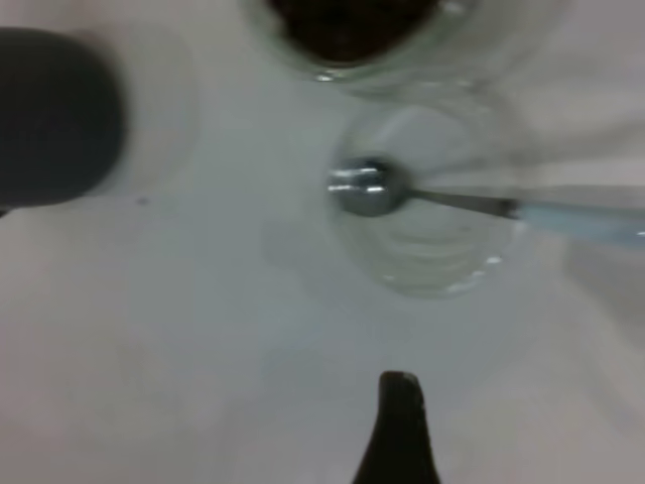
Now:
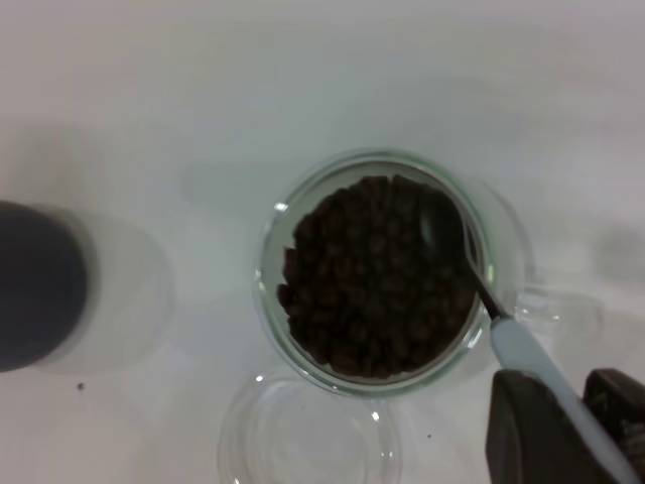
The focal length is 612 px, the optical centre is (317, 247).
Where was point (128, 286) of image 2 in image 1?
[157, 88]
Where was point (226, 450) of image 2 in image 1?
[288, 223]
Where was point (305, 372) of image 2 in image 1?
[304, 73]
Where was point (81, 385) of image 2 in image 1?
[145, 200]
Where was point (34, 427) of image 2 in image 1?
[119, 251]
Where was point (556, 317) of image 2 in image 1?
out of view
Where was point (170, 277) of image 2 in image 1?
[191, 64]
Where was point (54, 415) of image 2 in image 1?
[132, 235]
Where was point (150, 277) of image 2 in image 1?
[173, 71]
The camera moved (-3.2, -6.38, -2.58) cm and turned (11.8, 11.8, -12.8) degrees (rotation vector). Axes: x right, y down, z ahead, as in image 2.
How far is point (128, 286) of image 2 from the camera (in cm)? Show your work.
Match in image 1: (157, 88)
Lens distortion: small
With the camera's turn undone = (157, 88) rotated by (-11.8, -11.8, 12.8) degrees = (50, 164)
Shift in y = 164 - 286 = -122 px
Pixels from centre = 164 - 247 = -83 px
Depth = (focal length * move down - pixels from centre * move ahead) / shift = (612 * (-6.38) - (-83) * (-2.58)) / (-122) = (-3904.56 - 214.14) / (-122) = -4118.7 / (-122) = 33.8 cm
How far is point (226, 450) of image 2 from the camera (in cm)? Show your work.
Match in image 1: (288, 223)
Lens distortion: small
With the camera's turn undone = (288, 223) rotated by (-11.8, -11.8, 12.8) degrees = (150, 330)
Shift in y = 330 - 450 = -120 px
Pixels from centre = 330 - 247 = 83 px
Depth = (focal length * move down - pixels from centre * move ahead) / shift = (612 * (-6.38) - 83 * (-2.58)) / (-120) = (-3904.56 - (-214.14)) / (-120) = -3690.42 / (-120) = 30.8 cm
